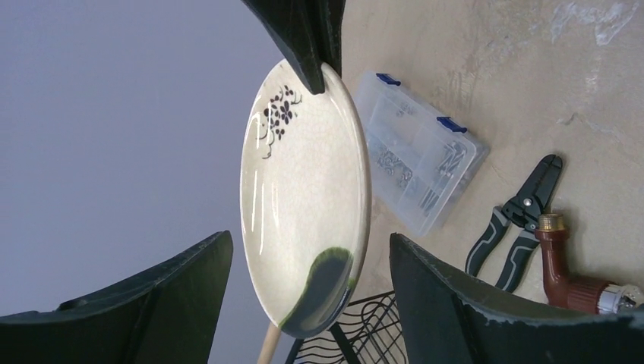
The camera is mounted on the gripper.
> A puck slides from the red-brown nozzle at (x=573, y=291) horizontally toward the right border of the image. Will it go over the image's central vertical line? Answer in JSON.
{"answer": "no"}
> Pushing it away from the image centre, which direction does the red-brown nozzle at (x=573, y=291) go: right or left? Answer in JSON.
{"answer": "right"}
